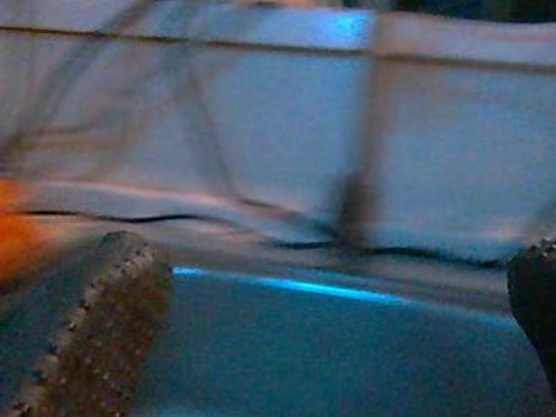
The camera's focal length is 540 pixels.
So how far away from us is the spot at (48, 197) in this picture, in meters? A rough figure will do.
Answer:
Estimated at 0.62 m.
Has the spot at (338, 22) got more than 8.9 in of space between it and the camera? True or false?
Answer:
True
